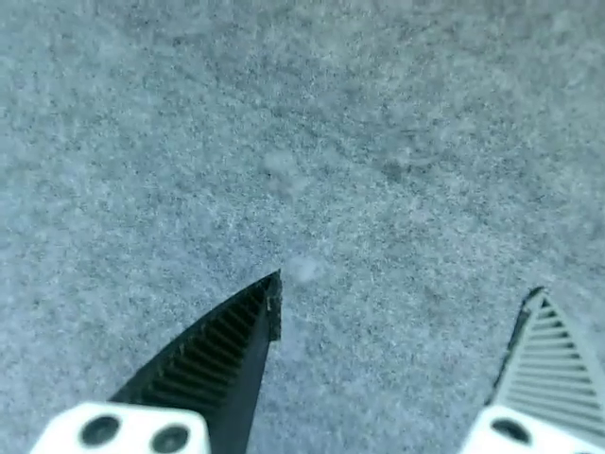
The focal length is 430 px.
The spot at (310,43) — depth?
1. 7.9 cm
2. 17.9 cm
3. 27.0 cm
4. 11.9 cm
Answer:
2. 17.9 cm
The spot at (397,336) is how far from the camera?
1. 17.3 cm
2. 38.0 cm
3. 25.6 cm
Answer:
1. 17.3 cm
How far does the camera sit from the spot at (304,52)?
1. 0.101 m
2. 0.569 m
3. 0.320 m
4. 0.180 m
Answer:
4. 0.180 m
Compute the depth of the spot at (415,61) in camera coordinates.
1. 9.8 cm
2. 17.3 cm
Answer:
2. 17.3 cm
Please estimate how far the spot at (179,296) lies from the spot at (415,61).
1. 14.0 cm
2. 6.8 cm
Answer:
1. 14.0 cm
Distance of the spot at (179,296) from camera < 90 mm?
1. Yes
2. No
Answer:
2. No
